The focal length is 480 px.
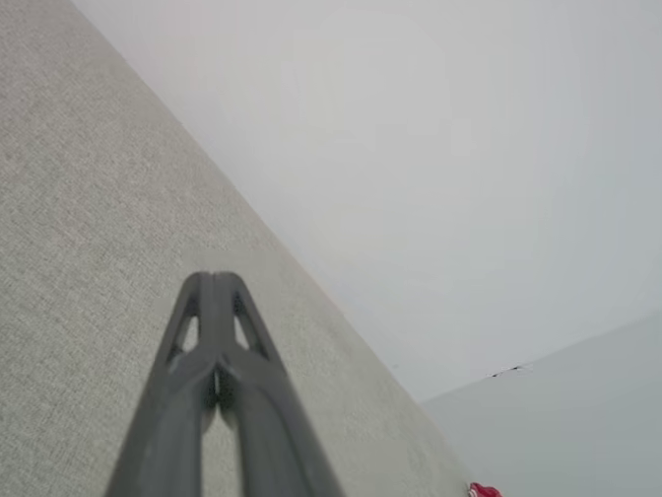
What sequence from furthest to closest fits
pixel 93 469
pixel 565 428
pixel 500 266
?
pixel 565 428 > pixel 500 266 > pixel 93 469

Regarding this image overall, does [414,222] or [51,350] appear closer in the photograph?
[51,350]

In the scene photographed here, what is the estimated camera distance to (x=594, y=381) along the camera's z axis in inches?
37.41

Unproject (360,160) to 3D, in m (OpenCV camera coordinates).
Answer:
(0.037, -0.117, 0.660)

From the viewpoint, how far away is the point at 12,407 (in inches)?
6.20

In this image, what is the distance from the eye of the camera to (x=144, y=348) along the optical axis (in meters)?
0.23

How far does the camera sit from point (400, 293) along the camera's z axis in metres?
0.80

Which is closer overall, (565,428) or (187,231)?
(187,231)

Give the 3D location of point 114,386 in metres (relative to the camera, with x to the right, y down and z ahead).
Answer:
(-0.094, 0.062, 0.203)

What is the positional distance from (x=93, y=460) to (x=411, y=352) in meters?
0.74

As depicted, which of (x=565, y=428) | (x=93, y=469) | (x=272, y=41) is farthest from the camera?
(x=565, y=428)

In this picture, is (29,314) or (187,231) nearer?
(29,314)

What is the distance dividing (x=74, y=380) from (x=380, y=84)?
516 millimetres

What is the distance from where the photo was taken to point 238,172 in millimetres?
655

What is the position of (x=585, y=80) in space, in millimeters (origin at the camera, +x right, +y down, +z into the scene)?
(289, -196, 618)

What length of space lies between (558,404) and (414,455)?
23.03 inches

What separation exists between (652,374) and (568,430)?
177mm

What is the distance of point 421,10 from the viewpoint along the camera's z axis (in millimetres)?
554

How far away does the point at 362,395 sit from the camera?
44.6cm

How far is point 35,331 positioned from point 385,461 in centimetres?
31.8

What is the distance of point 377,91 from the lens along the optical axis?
60.8 centimetres

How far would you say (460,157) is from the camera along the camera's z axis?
66.9 cm

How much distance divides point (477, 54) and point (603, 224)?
1.034 feet
